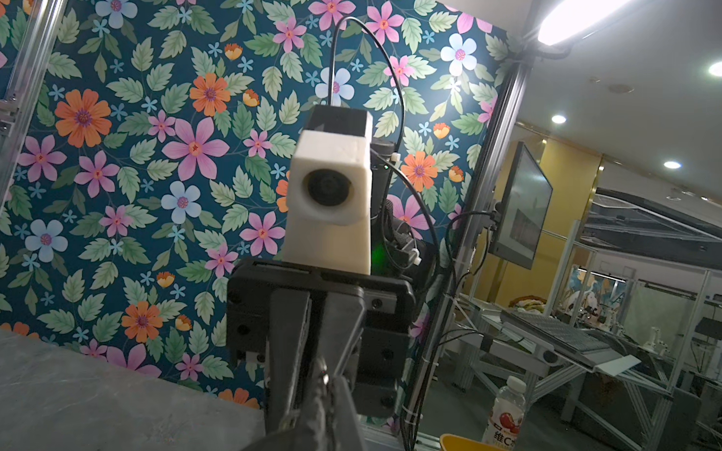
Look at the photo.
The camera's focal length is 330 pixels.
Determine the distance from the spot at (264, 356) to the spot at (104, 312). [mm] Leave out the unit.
718

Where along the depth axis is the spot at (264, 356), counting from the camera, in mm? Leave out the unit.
196

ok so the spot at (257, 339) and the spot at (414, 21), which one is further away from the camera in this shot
spot at (414, 21)

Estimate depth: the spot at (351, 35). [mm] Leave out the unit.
716

